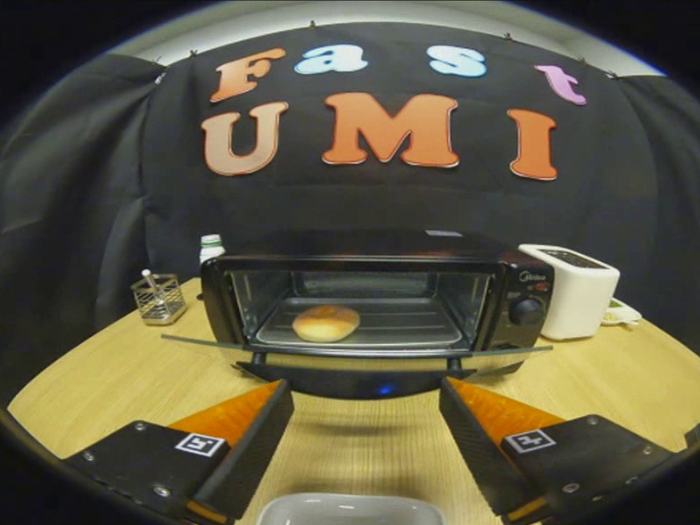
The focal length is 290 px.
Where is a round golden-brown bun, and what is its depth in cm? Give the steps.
Pixel: (325, 324)
Endpoints: (292, 323), (358, 323)
Size in the image = 358 - 292 = 66 px
Actual size ≈ 8.8 cm
Distance from the camera = focal length · actual size / size in the image = 290 · 8.8 / 66 = 38.7 cm
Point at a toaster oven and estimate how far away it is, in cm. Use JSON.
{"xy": [424, 292], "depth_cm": 52.8}
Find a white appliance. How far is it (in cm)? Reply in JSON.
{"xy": [586, 279], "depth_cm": 38.2}
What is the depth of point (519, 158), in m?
0.631
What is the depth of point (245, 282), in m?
0.345
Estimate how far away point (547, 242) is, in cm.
73.6
